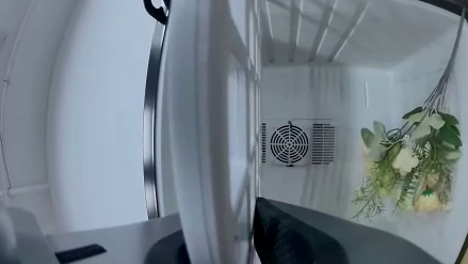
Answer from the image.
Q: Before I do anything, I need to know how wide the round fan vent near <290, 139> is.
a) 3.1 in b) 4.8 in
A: a
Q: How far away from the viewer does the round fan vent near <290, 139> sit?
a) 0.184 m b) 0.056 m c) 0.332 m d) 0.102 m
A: c
